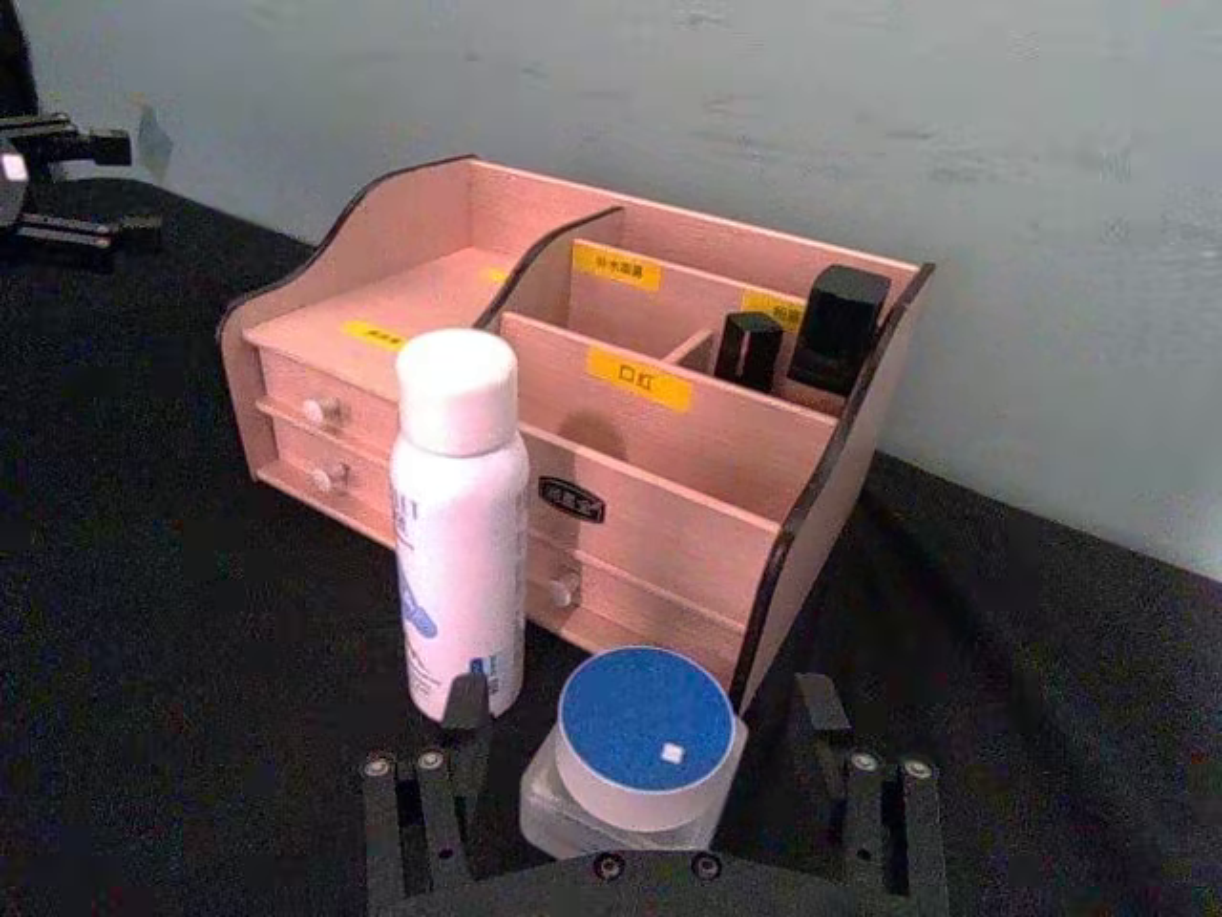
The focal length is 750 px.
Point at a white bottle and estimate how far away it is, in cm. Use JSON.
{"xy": [461, 518], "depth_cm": 22.9}
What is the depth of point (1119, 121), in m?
0.344
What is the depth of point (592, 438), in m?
0.352
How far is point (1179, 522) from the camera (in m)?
0.403
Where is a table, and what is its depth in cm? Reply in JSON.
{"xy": [174, 633], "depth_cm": 31.2}
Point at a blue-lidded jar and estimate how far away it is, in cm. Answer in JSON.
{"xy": [631, 742], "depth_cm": 21.3}
